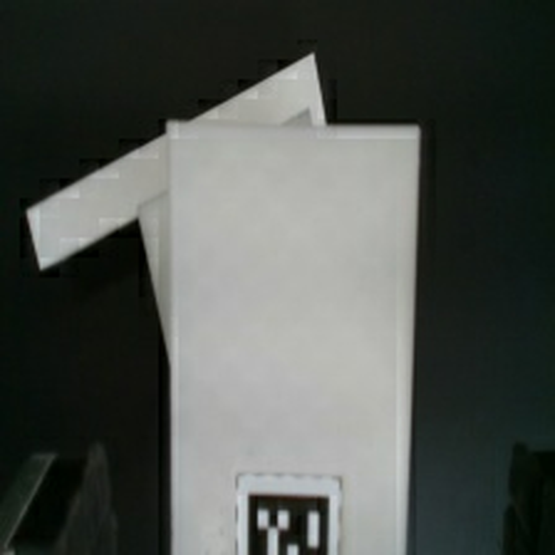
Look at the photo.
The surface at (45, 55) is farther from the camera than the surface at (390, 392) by 6 inches.
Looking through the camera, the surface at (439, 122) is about 10 inches away.
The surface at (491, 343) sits 11 inches from the camera.
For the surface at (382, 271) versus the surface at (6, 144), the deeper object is the surface at (6, 144).
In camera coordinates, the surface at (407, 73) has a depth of 10 inches.
